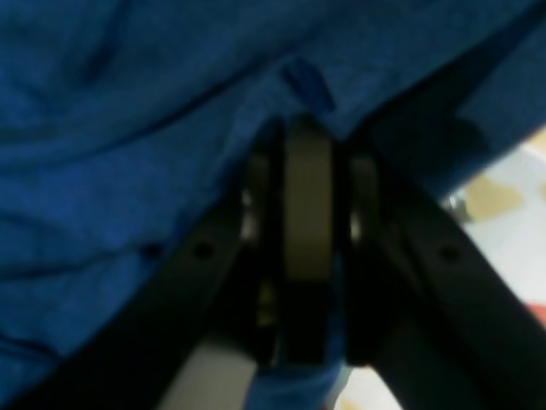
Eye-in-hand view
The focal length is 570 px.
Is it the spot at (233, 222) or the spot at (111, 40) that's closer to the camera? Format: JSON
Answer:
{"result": "spot at (233, 222)"}
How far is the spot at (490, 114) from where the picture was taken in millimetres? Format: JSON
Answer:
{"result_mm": 121}
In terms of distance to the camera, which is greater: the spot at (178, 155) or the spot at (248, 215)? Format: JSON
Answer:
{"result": "spot at (178, 155)"}
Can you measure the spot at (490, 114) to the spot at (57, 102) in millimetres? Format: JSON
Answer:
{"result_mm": 117}
